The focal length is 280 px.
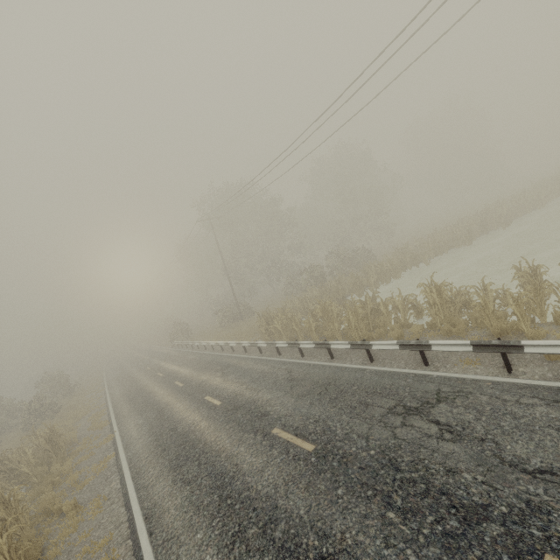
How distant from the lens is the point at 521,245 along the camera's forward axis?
18.4 meters

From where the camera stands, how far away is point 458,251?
73.5 ft

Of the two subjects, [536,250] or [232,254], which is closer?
[536,250]

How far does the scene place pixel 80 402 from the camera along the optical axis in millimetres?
25016

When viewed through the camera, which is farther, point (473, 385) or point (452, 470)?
point (473, 385)

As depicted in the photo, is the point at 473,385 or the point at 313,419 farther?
the point at 313,419

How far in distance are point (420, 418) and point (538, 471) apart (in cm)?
213

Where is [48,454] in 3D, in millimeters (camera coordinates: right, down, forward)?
(-10958, 8265, 13258)

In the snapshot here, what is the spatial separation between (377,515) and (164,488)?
5.99 m

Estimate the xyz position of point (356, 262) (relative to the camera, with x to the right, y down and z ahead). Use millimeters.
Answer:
(8318, -1854, 30422)

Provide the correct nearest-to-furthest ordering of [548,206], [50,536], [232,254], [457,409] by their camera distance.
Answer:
[457,409] < [50,536] < [548,206] < [232,254]

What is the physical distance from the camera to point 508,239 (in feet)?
67.0

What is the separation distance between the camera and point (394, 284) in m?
21.1

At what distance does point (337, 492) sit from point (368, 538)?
1.02m

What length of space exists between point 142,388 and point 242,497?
53.8ft

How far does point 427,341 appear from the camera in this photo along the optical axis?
25.4 feet

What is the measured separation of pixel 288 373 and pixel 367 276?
40.0 ft

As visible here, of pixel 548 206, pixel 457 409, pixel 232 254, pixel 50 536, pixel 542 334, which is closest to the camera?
pixel 457 409

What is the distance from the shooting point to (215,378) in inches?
584

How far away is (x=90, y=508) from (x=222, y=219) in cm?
3061

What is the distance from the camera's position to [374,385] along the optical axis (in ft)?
26.7
